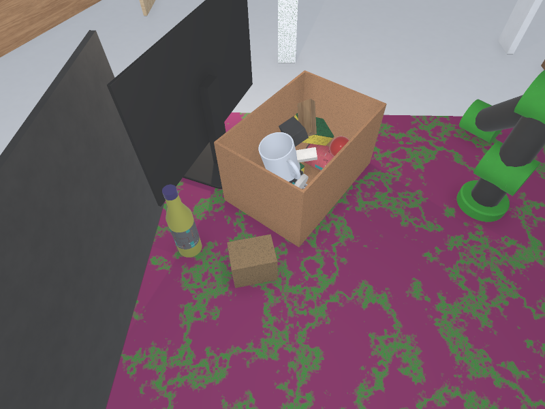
Estimate how far from the lens the monitor @ [186, 94] is. Answer in millimeters.
approximately 861 mm
How far does the camera sit from the box @ [253, 260] in millimeters?
approximately 808 mm
How far from the camera would you say the block @ [306, 155] is in millimeters?
approximately 891 mm
